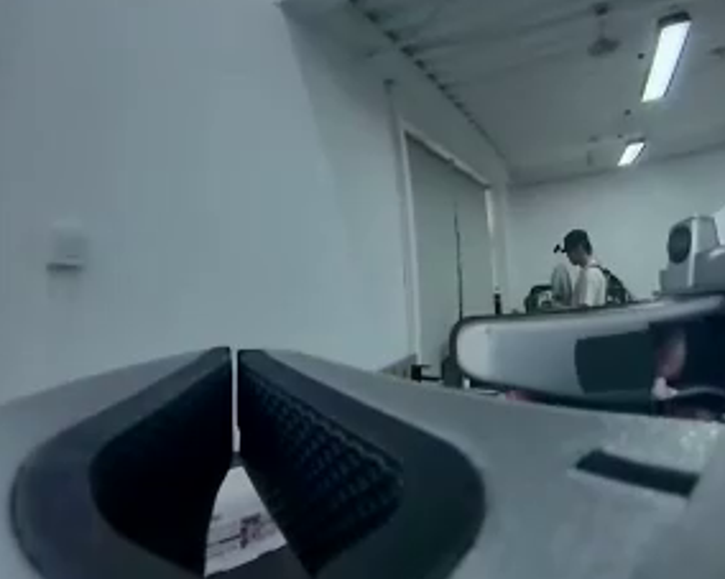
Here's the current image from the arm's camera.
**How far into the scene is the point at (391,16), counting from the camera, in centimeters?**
About 187.4 cm.

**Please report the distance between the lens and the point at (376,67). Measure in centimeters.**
211.5 cm.

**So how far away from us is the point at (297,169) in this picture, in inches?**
Around 56.1 in.

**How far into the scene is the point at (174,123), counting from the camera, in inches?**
Roughly 35.9 in.

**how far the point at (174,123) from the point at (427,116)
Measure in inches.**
Close to 96.7 in.

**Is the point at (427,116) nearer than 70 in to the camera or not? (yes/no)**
No

